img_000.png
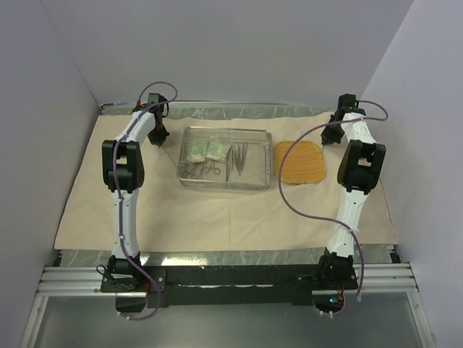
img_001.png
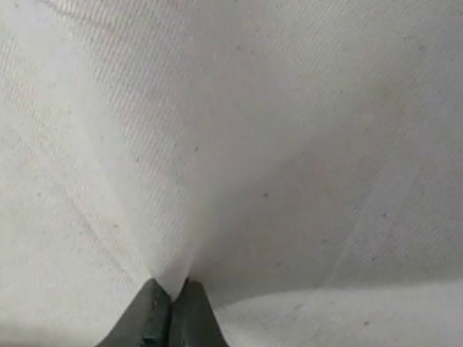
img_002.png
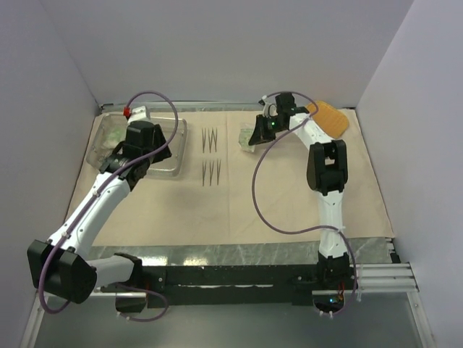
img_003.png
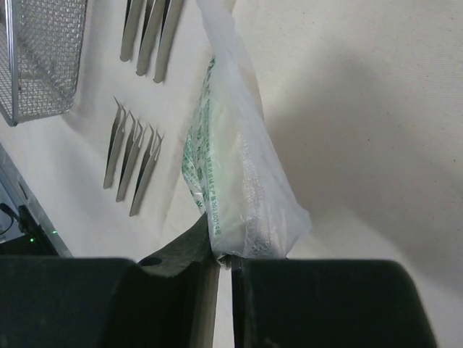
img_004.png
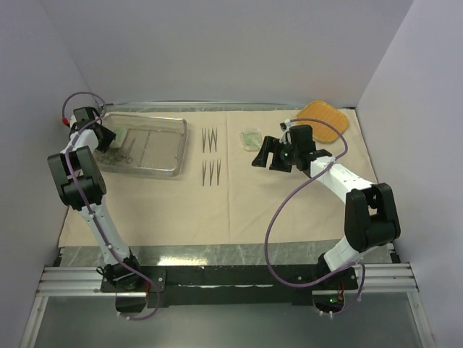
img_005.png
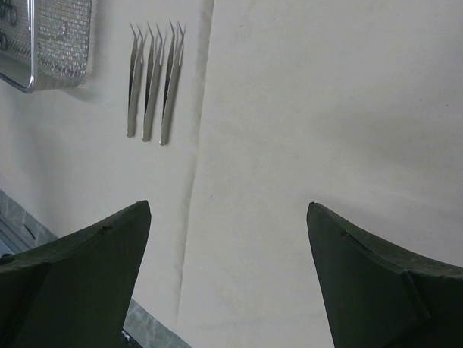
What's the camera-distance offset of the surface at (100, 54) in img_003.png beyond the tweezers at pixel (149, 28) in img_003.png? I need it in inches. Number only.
2.4
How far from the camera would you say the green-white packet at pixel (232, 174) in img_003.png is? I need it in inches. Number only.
3.7
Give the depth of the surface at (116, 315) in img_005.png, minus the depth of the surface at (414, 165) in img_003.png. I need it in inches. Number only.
-1.0
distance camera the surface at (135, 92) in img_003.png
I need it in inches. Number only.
10.4
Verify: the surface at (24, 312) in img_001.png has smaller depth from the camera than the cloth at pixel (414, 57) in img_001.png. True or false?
False
